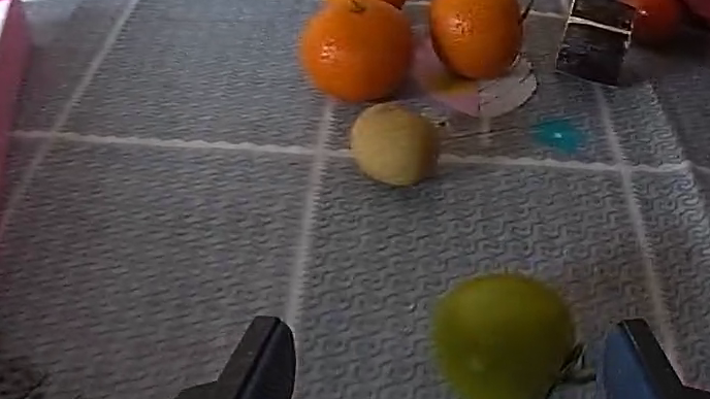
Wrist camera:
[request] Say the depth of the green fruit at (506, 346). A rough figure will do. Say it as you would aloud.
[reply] five inches
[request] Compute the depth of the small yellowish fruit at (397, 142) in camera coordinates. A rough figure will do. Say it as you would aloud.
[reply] eight inches
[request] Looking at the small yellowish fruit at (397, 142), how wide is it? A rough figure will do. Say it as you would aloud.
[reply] one inch
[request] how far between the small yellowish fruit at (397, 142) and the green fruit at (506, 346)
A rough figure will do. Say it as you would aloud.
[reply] three inches
